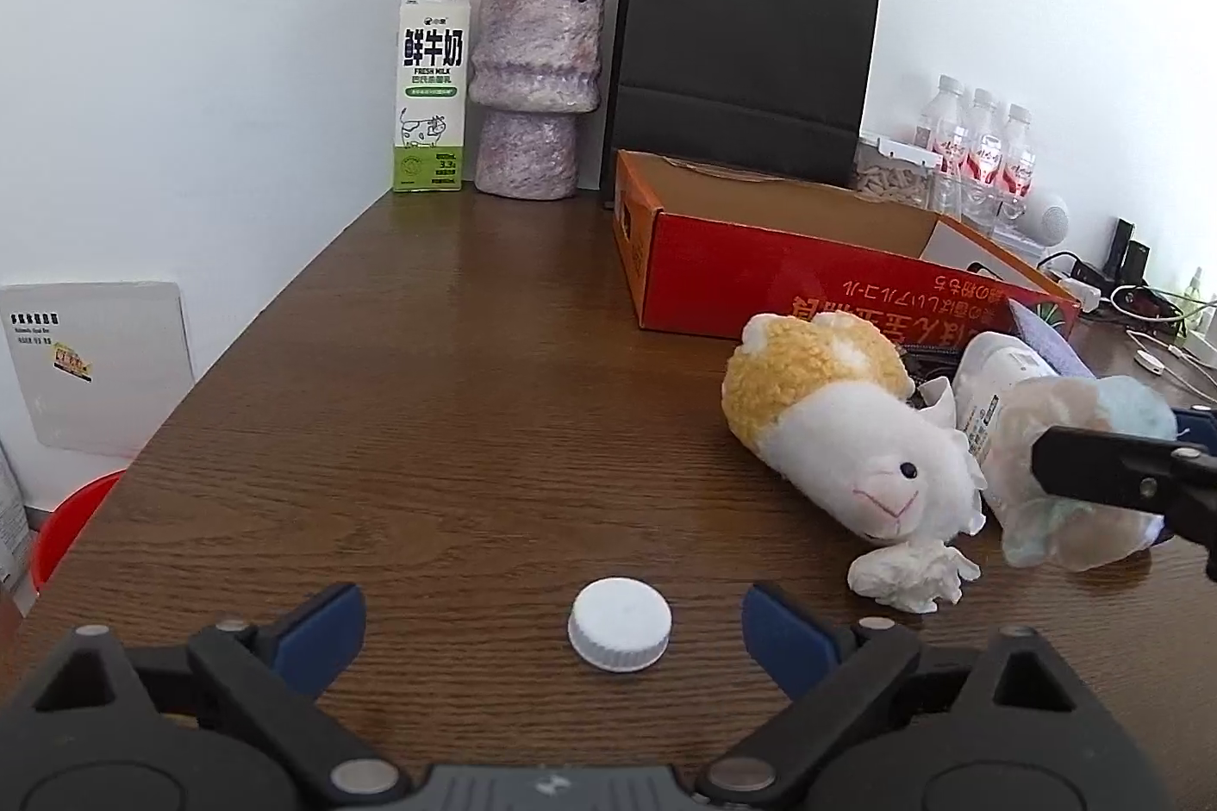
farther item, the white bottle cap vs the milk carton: milk carton
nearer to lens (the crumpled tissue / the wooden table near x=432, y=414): crumpled tissue
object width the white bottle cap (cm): 2.9
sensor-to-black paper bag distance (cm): 53.3
